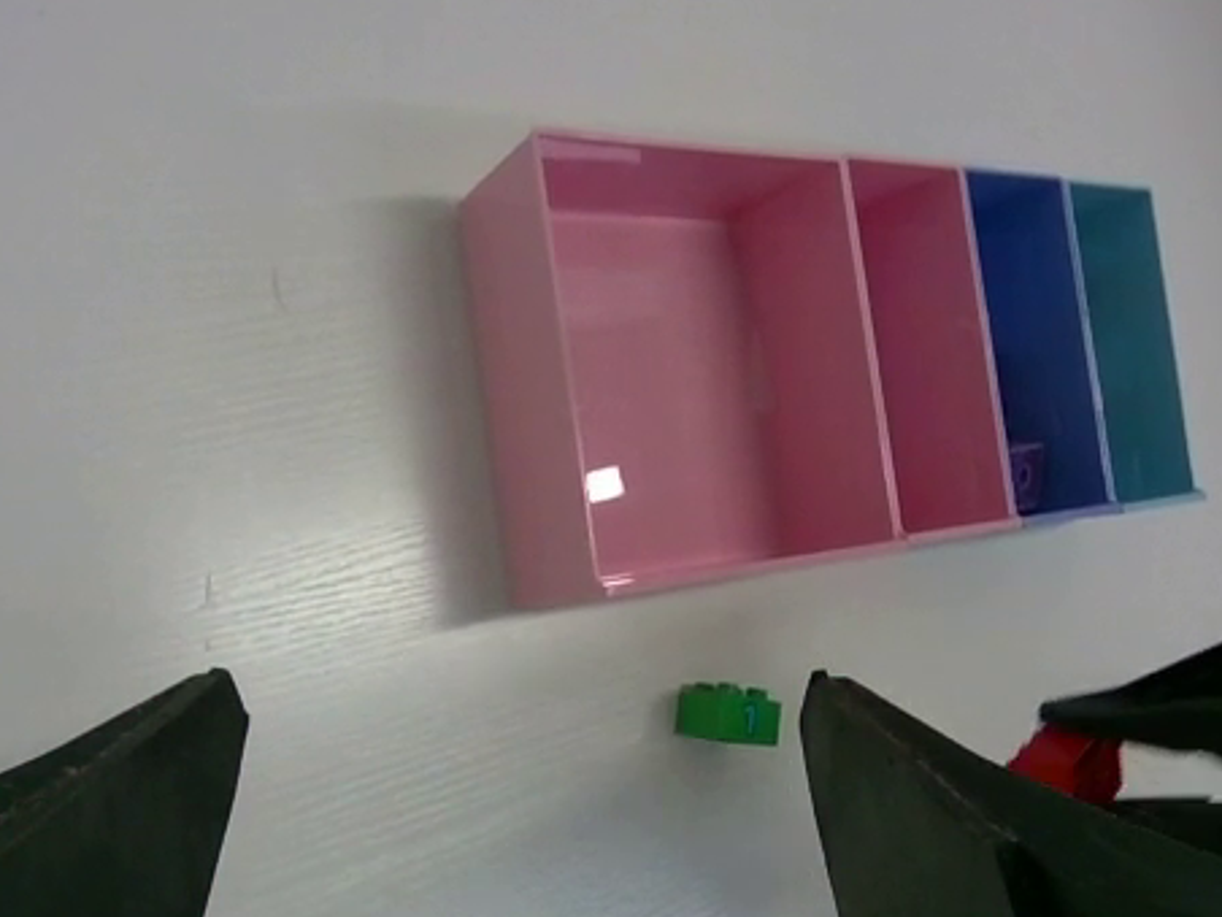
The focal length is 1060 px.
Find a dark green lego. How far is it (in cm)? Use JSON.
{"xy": [712, 712], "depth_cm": 44.3}
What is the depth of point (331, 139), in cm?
40.6
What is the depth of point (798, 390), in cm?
47.6
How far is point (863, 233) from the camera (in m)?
0.526
